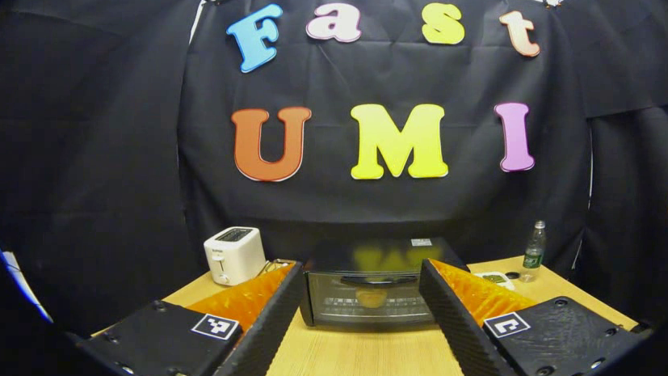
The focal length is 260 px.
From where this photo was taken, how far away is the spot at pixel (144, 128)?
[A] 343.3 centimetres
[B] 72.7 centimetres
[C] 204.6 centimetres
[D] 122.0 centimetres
B
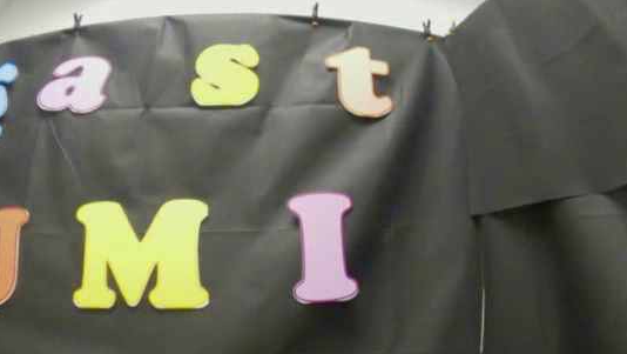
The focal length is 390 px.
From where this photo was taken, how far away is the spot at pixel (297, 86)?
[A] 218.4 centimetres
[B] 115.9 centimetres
B
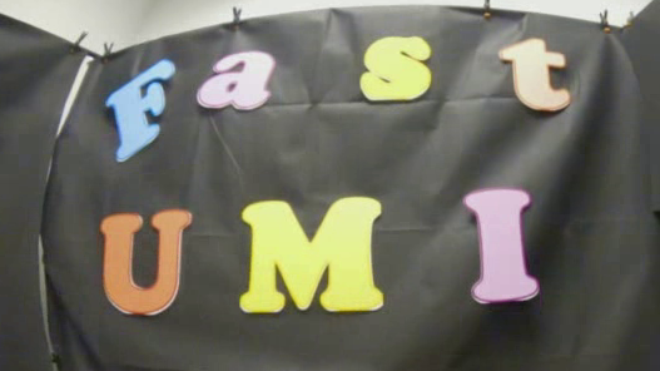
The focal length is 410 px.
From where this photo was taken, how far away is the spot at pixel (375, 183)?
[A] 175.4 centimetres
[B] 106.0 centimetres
B
